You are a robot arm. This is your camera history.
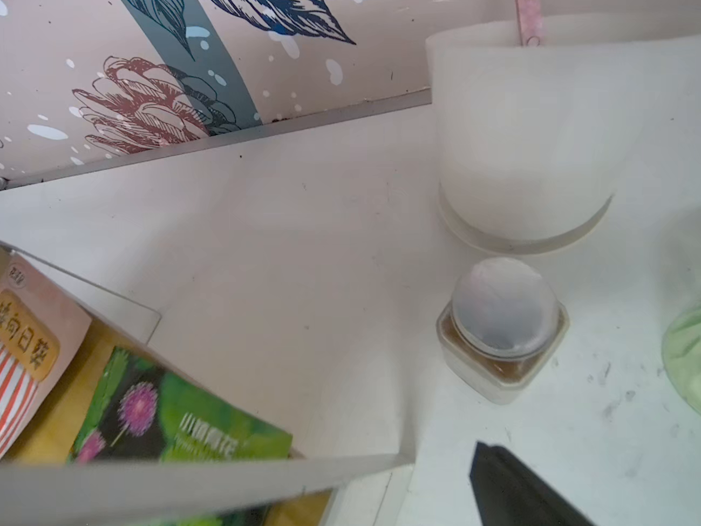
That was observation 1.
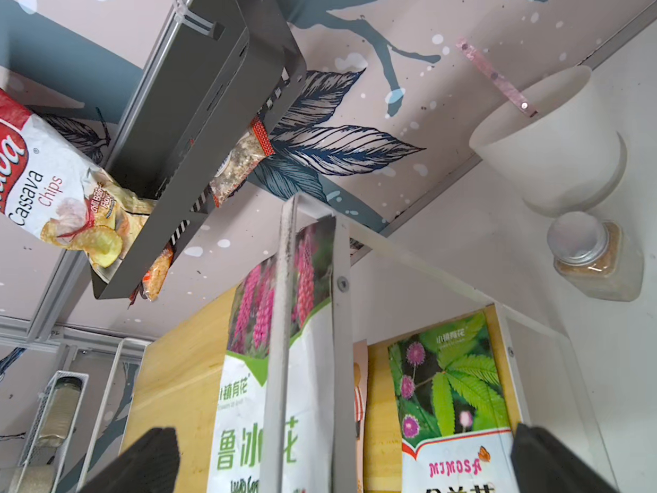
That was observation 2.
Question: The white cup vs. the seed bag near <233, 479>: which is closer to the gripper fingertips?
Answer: The seed bag

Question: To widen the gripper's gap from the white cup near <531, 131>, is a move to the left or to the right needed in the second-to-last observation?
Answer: Left

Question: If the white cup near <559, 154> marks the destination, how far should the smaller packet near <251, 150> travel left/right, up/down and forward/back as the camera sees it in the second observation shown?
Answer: Right by 11.2 inches, down by 0.2 inches, back by 0.2 inches

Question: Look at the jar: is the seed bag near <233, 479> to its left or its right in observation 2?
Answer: Left

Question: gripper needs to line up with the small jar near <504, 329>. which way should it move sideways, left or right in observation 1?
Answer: Right

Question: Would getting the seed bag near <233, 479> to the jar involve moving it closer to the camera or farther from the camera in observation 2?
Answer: Farther

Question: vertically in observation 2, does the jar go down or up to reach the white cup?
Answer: Up

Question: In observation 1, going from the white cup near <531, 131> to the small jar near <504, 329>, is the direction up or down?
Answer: Down

